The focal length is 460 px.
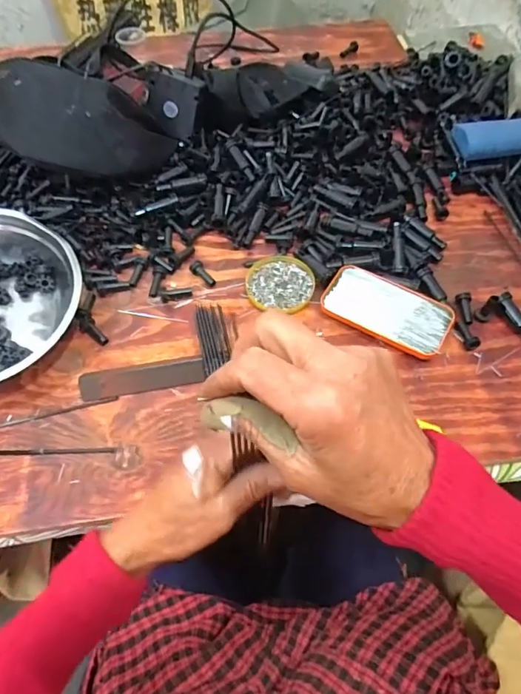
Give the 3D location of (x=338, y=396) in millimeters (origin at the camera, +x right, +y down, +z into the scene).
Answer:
(36, 23, 211)

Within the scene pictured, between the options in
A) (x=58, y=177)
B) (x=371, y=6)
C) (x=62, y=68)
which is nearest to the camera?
(x=62, y=68)

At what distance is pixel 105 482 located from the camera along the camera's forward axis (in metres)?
0.450

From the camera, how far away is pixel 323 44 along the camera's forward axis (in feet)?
3.005

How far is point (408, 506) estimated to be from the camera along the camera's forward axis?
0.222 metres

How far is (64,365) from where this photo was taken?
52.7 centimetres

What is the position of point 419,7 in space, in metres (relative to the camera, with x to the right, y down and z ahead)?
(0.439, -0.939, 1.276)

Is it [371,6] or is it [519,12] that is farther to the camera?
[371,6]

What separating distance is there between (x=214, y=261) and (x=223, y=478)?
34.3 cm

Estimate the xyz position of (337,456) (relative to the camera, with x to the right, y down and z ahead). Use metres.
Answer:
(0.036, 0.051, 0.214)

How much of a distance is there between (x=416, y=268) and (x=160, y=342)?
325mm

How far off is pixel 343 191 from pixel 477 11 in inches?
29.87

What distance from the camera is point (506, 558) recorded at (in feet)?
0.736

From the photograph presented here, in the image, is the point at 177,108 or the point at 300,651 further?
the point at 177,108

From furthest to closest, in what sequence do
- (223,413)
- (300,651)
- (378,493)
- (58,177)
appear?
1. (58,177)
2. (300,651)
3. (223,413)
4. (378,493)

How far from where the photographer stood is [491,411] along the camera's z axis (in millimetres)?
492

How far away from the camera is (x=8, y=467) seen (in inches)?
18.17

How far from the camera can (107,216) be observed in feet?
2.071

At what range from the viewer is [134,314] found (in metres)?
0.561

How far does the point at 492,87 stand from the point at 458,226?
0.297m

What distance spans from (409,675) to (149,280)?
1.671 feet

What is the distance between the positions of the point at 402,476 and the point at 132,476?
0.309 meters

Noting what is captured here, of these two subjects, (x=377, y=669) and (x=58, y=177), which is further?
(x=58, y=177)
